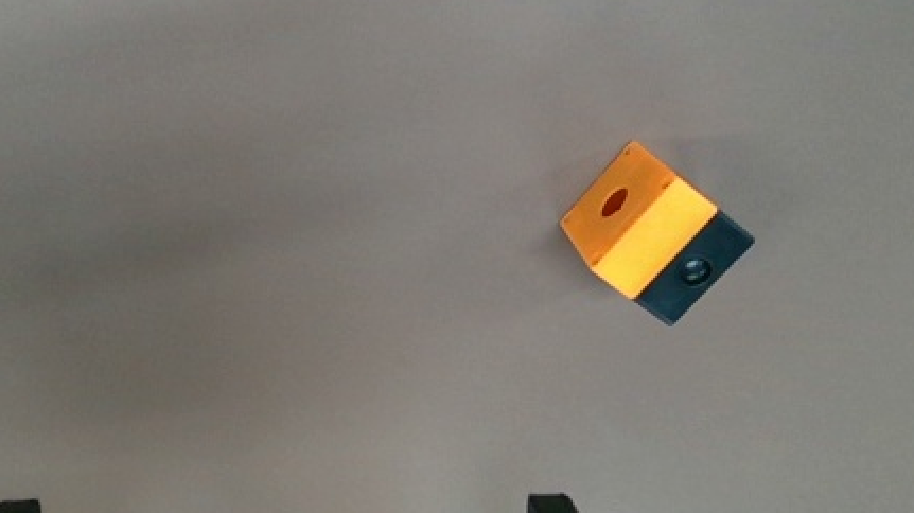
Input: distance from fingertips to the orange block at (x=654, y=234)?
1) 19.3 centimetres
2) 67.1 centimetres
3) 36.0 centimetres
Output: 3)
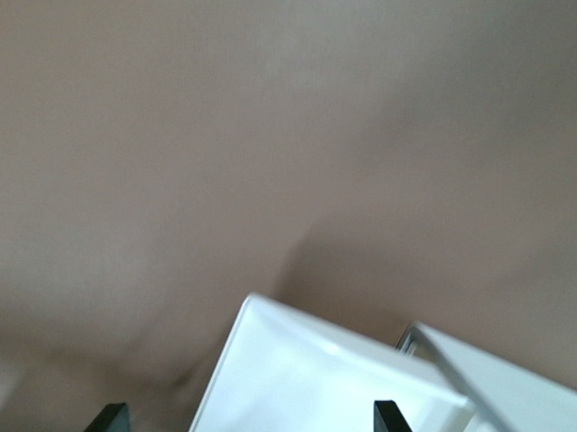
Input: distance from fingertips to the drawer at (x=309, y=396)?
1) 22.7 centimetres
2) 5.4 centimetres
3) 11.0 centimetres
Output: 1)
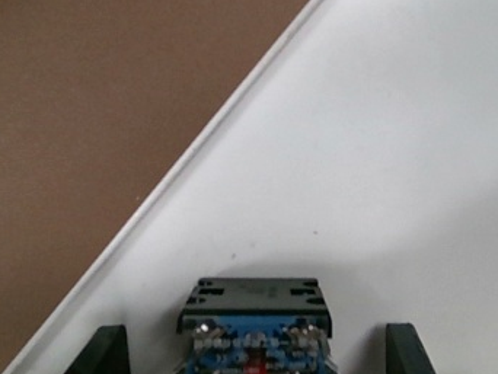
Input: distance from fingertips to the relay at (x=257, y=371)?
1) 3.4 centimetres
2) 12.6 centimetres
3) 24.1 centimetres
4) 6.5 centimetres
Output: 1)
